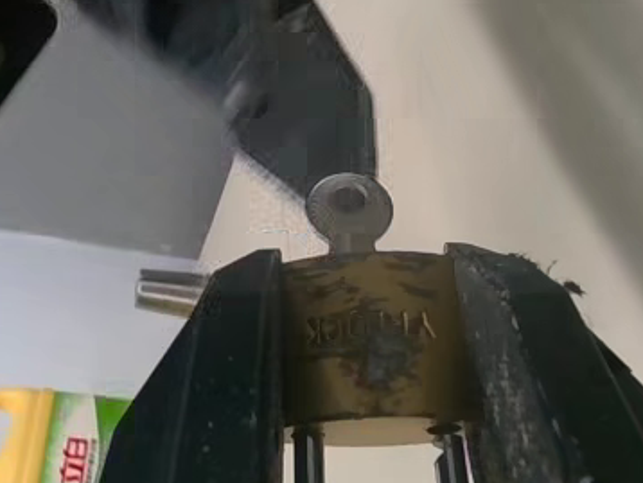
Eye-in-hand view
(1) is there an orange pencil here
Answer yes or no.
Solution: No
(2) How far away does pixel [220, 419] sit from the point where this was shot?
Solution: 63 mm
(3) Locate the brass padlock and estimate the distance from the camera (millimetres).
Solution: [365, 358], 84 mm
